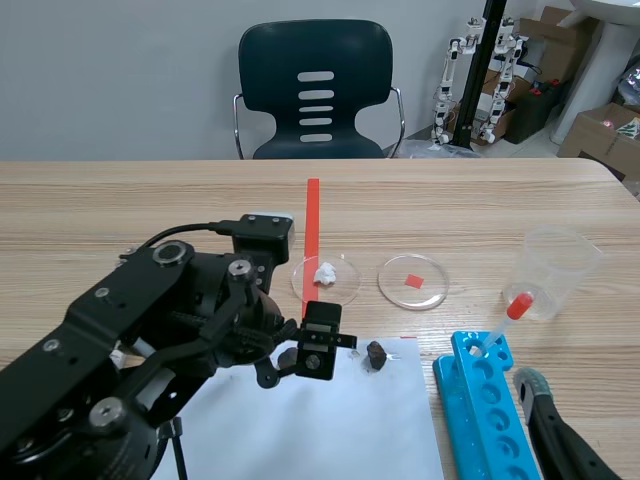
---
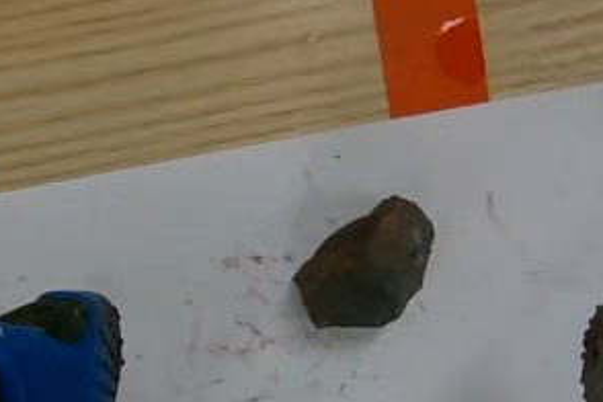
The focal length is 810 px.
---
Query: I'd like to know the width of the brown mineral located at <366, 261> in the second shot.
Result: ~2.0 cm
